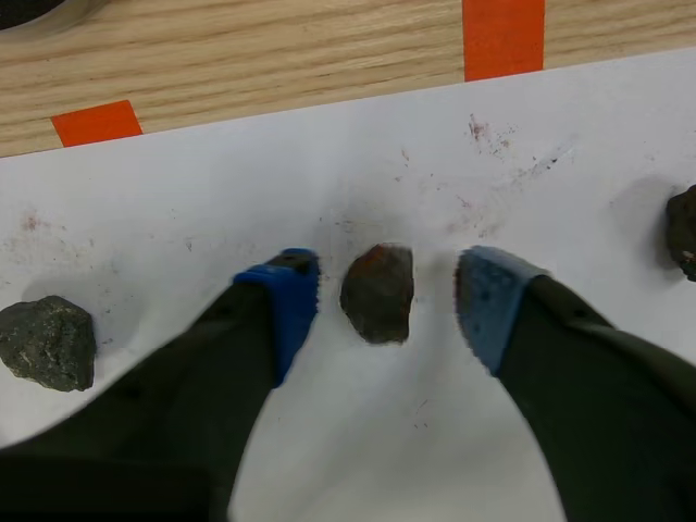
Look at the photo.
how far behind the point at (183, 433), depth-wise, is the point at (485, 299)? Reply in plain English. Just about 45 mm.
Who is nearer to the camera, the point at (115, 67) or the white paper at (435, 457)? Reply in plain English. I'd say the point at (115, 67).
If you measured straight from the point at (485, 299) to the white paper at (435, 457) with a ruler, what would you get? Reply in plain English. They're about 71 mm apart.
I need to know if the point at (635, 48) is closer than 200 mm to the camera. yes
